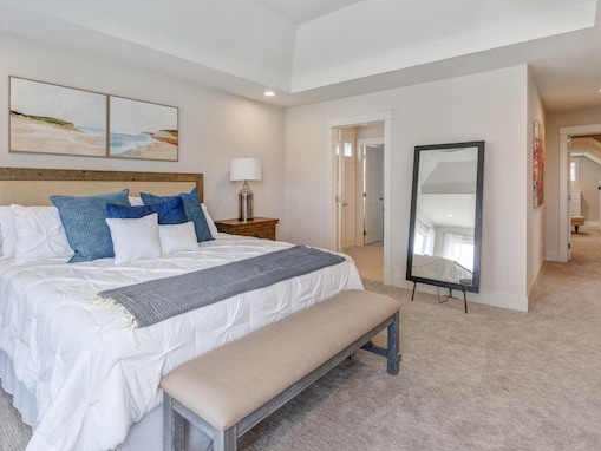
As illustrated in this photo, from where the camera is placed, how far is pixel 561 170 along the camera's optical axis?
19.9 feet

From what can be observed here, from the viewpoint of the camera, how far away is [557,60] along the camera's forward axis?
3.57 meters

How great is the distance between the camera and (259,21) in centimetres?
353

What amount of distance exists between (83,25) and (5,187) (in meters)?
1.36

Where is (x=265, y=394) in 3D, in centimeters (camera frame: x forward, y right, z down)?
(139, -14, 64)

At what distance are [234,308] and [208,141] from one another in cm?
295

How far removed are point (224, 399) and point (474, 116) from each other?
377 cm

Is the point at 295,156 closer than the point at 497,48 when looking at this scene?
No

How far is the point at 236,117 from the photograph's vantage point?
4.63 meters

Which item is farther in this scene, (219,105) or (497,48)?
(219,105)

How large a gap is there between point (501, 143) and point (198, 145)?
3.20 m

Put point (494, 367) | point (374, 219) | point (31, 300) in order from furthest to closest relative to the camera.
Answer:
1. point (374, 219)
2. point (494, 367)
3. point (31, 300)

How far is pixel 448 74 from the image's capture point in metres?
3.93

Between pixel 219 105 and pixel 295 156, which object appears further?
pixel 295 156

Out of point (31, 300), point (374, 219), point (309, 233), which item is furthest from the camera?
point (374, 219)

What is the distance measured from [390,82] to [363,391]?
3.28m

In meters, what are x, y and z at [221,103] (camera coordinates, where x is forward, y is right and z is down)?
(4.41, -0.96, -1.48)

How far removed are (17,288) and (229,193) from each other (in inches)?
113

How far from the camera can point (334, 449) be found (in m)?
1.75

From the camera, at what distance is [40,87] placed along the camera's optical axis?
2874mm

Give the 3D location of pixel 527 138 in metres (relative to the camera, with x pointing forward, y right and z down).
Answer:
(3.69, 2.19, -0.84)

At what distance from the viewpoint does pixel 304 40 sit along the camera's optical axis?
13.2 ft

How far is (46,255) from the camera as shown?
8.16 feet
